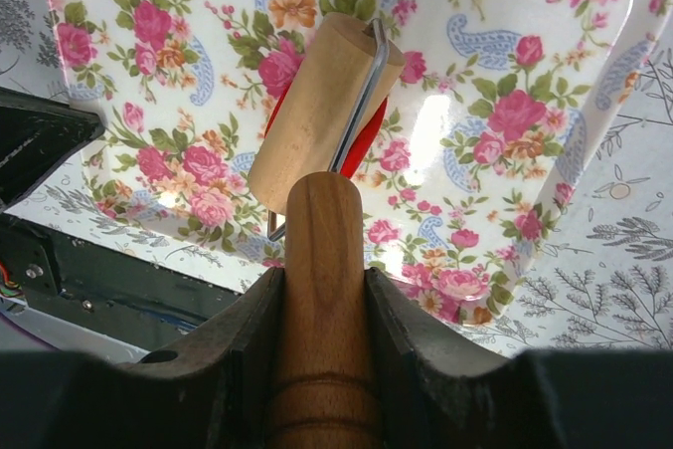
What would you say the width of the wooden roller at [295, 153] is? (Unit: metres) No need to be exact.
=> 0.03 m.
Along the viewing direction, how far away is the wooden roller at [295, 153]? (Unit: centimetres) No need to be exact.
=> 20 cm.
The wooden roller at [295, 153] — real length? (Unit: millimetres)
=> 97 mm.
